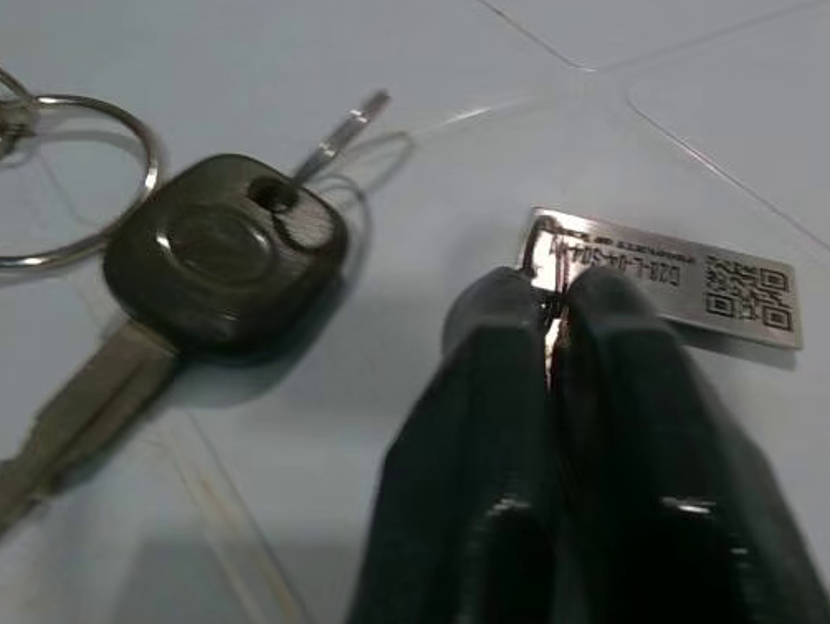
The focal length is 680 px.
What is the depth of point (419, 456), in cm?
7.3
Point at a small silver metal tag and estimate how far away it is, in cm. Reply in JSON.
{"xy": [665, 275], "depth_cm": 11.7}
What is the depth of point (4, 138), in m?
0.131
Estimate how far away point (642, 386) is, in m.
0.070
